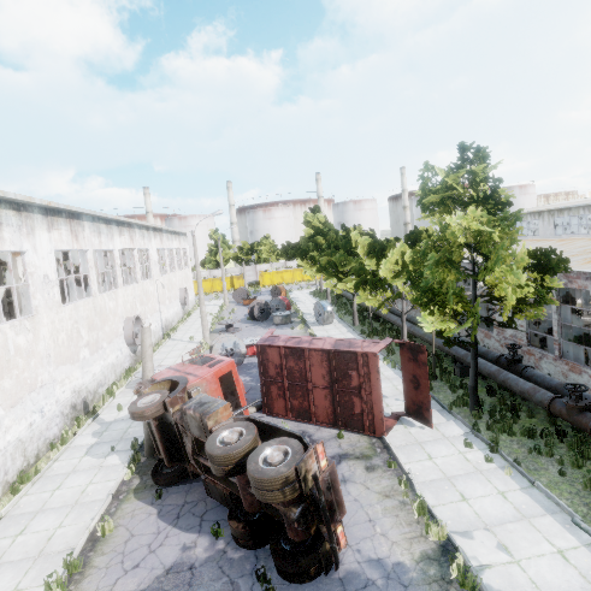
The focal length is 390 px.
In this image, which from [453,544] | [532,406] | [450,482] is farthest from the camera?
[532,406]

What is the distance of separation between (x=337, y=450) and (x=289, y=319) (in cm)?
2208

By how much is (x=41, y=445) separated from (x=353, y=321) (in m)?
21.7

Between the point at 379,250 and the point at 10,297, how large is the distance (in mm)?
42193

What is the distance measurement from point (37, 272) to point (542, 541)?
62.2 feet

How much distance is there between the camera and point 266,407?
16.8 meters

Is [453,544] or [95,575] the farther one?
[95,575]

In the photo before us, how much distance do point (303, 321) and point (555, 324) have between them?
69.1ft

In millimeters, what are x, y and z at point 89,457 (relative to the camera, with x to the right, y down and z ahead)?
(-7650, 5998, 15137)

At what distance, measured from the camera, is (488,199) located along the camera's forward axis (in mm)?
12438

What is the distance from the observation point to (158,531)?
10.8 meters

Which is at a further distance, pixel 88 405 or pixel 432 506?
pixel 88 405

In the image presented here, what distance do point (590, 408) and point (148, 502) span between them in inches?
548

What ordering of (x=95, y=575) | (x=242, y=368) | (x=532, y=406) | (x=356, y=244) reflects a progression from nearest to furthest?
(x=95, y=575) → (x=532, y=406) → (x=242, y=368) → (x=356, y=244)

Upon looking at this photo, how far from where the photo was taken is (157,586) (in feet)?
29.7

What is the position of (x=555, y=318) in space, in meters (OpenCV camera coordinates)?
(11.08, 0.93, 16.09)

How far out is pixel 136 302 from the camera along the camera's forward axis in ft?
93.6

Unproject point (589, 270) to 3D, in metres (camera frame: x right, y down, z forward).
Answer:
(10.96, -0.97, 13.93)

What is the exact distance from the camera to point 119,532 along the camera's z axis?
10938mm

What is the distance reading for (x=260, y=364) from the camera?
16523 mm

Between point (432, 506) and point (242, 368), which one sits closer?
point (432, 506)

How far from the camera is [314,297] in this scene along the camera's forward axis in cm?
4898

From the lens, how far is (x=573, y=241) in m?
20.7
